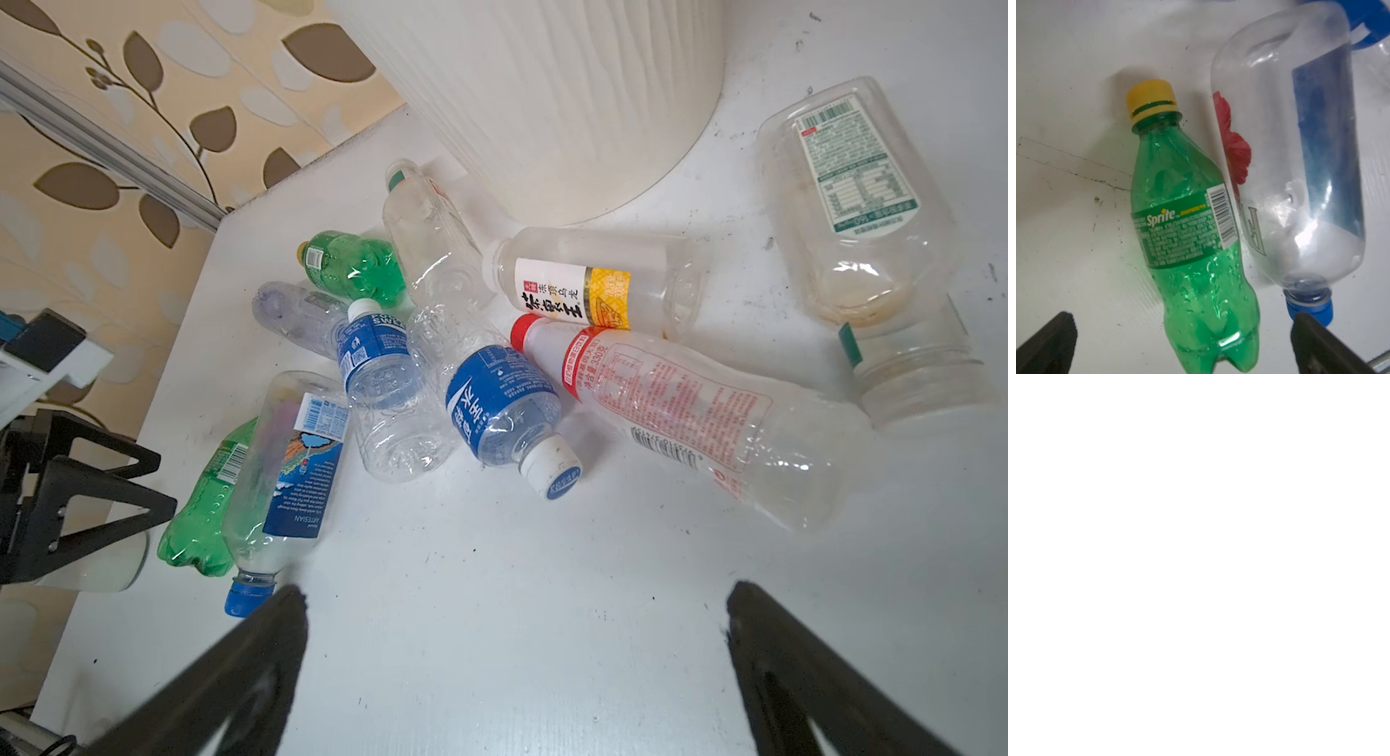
Determine the lateral and vertical displacement of the end effector required to align it with the green Sprite bottle at (1187, 241) in the gripper's frame. (Unit: metres) Translate 0.002 m right and 0.019 m up.
Would the gripper still be short of the green Sprite bottle at (1187, 241) after advancing 0.05 m in the direction it points? No.
